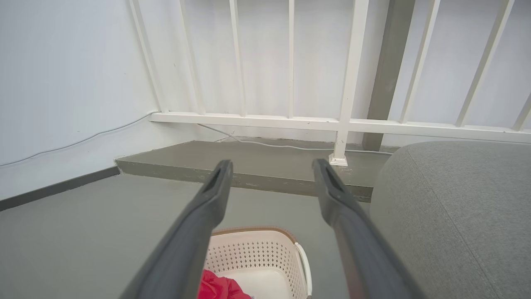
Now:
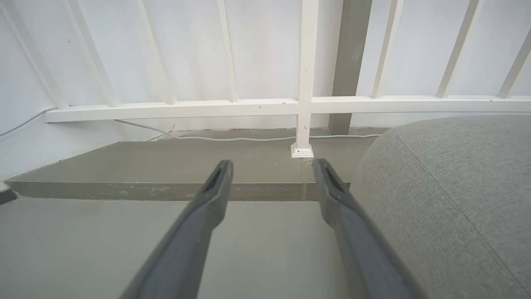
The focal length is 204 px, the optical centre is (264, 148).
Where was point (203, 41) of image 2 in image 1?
[266, 70]
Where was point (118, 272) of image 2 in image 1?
hidden
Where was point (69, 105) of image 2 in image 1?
[168, 110]
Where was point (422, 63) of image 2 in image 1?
[449, 96]
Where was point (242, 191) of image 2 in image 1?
[290, 185]
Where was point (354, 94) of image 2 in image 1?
[386, 118]
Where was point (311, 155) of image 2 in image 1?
[345, 164]
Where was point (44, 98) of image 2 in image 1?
[152, 104]
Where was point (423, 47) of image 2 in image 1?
[450, 83]
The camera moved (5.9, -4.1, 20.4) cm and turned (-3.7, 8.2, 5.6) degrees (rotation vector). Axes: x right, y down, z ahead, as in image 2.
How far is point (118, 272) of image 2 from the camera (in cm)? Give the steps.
In image 1: hidden, so can't triangulate
Depth by eye ≈ 46.3 cm
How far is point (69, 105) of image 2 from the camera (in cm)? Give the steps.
In image 1: (168, 110)
Lens distortion: too large to triangulate
Depth by eye ≈ 66.7 cm
